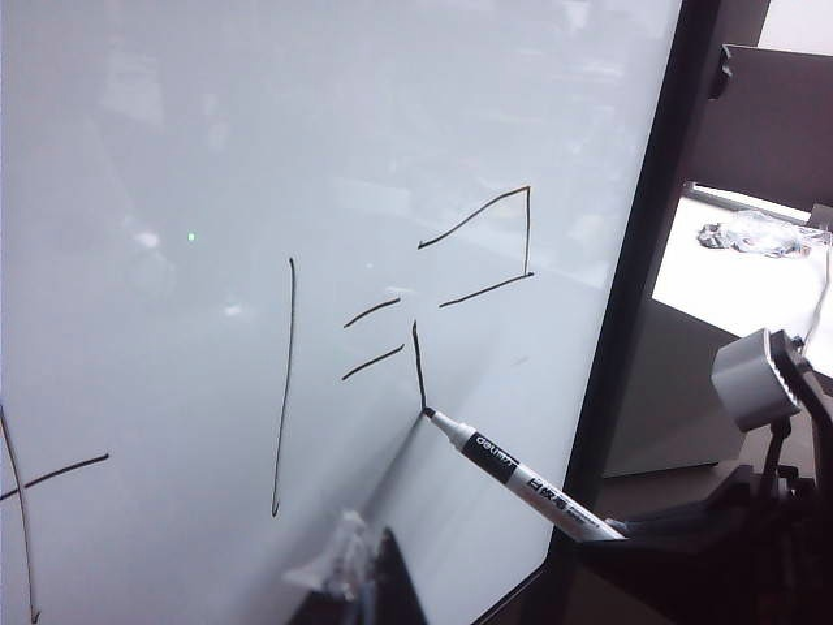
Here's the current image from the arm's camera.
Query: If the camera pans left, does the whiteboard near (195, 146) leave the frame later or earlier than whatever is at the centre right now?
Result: Later.
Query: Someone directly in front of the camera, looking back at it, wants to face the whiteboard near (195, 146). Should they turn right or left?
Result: Right.
